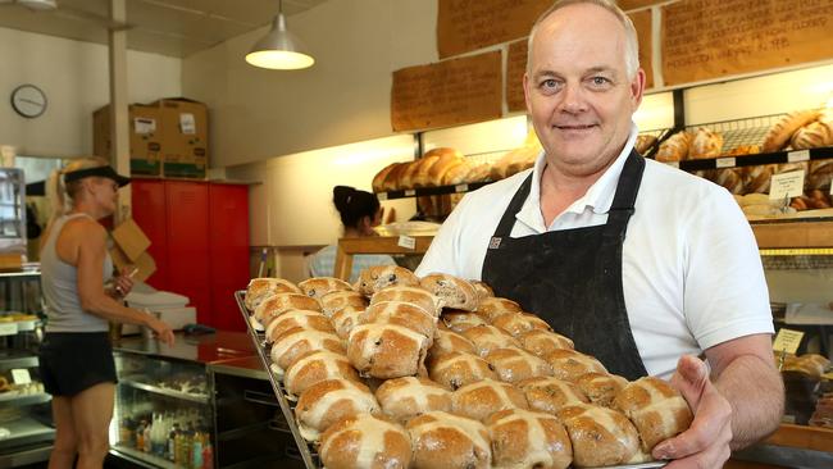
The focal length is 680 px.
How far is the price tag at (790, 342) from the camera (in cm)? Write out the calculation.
Edge pixels: (774, 338), (800, 343)
Actual size ≈ 8.6 cm
Size in the image = √((800 - 774)² + (343 - 338)²) = 26 px
Depth = focal length × actual size / size in the image = 680 × 8.6 / 26 = 224.9 cm
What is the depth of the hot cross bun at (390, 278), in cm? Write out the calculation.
Edge pixels: (357, 287), (413, 273)
Actual size ≈ 11.3 cm
Size in the image = √((413 - 357)² + (287 - 273)²) = 58 px
Depth = focal length × actual size / size in the image = 680 × 11.3 / 58 = 132.5 cm
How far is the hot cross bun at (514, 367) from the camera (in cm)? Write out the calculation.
Edge pixels: (490, 365), (548, 365)
Actual size ≈ 9.4 cm
Size in the image = 548 - 490 = 58 px
Depth = focal length × actual size / size in the image = 680 × 9.4 / 58 = 110.2 cm
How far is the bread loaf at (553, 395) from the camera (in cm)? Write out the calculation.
Edge pixels: (525, 397), (587, 398)
Actual size ≈ 9.0 cm
Size in the image = √((587 - 525)² + (398 - 397)²) = 62 px
Depth = focal length × actual size / size in the image = 680 × 9.0 / 62 = 98.7 cm
